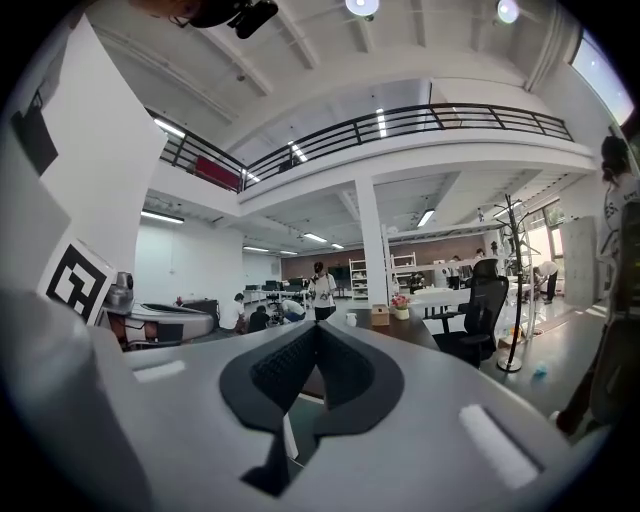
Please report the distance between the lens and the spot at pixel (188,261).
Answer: Approximately 103.6 inches
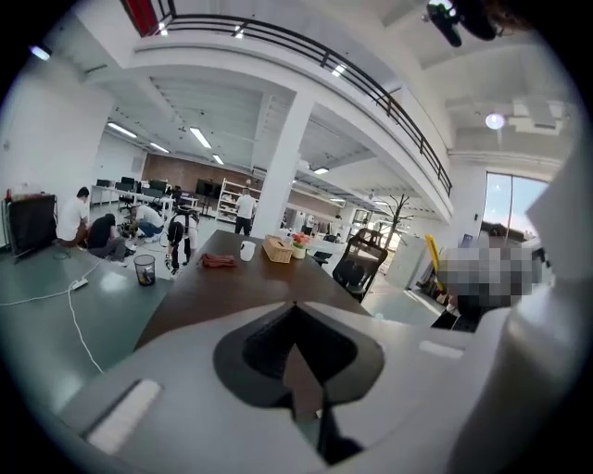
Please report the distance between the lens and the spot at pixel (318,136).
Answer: Approximately 85.7 inches
